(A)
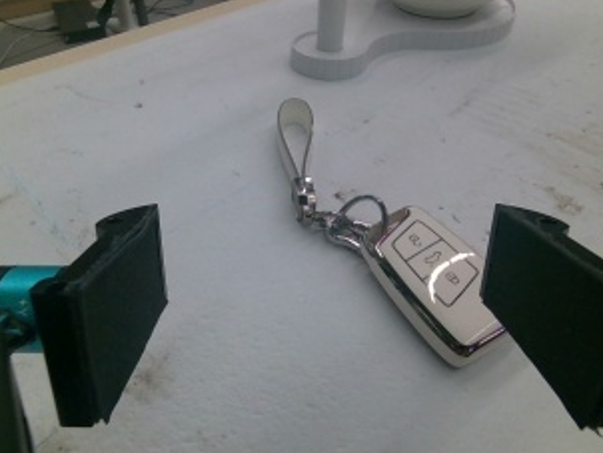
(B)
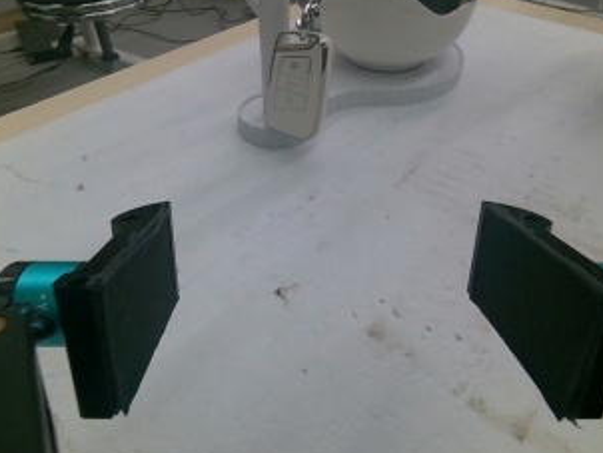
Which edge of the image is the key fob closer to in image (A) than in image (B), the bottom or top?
bottom
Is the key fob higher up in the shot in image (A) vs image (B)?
no
